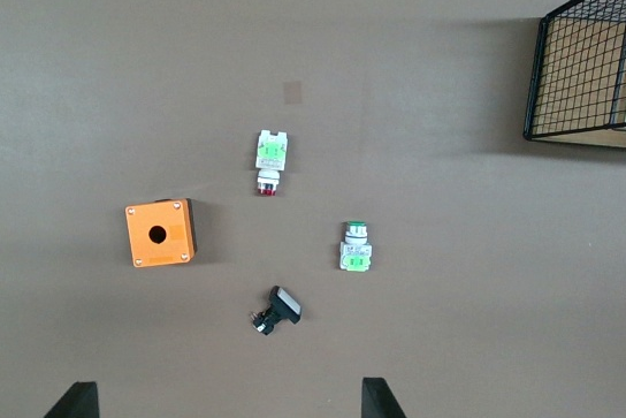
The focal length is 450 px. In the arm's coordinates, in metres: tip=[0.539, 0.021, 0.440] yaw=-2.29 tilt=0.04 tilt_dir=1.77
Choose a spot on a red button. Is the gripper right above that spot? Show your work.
Red button: pixel (269, 158)
Spot straight below the gripper: (263, 226)
Error right in the image ≈ 0.010 m
Error up in the image ≈ 0.091 m
Image right, in the arm's axes = (cos(yaw), sin(yaw)) = (cos(-2.29), sin(-2.29)) = (-0.659, -0.752)
Image up, in the arm's axes = (-sin(yaw), cos(yaw)) = (0.752, -0.659)
Move = error right · image right + error up · image up = 0.010 · (-0.659, -0.752) + 0.091 · (0.752, -0.659) = (0.062, -0.067) m
Goal = tip + move = (0.539, 0.021) + (0.062, -0.067) = (0.601, -0.046) m
Distance to move = √(0.062² + (-0.067)²) = 0.091 m
Lined up (within 0.02 m)? 0.091 ≥ 0.02, so no
